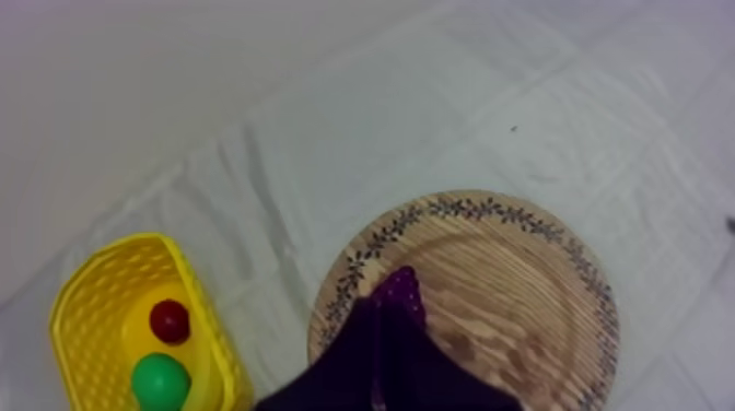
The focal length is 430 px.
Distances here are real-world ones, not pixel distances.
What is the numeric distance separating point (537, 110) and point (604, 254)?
0.699ft

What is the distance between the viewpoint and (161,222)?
552 mm

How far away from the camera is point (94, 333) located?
409 millimetres

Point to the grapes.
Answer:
[403, 286]

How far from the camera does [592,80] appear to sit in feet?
1.727

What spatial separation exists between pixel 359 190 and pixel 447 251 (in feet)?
0.439

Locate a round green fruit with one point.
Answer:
[161, 380]

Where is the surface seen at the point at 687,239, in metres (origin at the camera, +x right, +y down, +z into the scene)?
(0.389, 0.037, 0.405)

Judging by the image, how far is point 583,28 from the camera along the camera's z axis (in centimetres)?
57.2

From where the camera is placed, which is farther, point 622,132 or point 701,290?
point 622,132

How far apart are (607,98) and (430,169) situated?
0.280 meters

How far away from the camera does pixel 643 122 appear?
0.482 metres

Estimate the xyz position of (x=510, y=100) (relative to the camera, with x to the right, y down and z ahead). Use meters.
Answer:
(0.195, -0.149, 0.541)

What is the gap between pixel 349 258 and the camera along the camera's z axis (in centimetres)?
48.1

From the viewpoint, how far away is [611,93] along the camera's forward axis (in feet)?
1.676

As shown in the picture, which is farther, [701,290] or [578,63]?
[578,63]

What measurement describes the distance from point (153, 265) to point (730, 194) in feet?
2.442

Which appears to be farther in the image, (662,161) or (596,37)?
(596,37)

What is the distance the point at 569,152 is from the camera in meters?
0.489

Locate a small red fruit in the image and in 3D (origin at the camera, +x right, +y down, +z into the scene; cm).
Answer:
(168, 320), at (-23.1, 13.0, 44.3)

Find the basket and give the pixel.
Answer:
[92, 295]
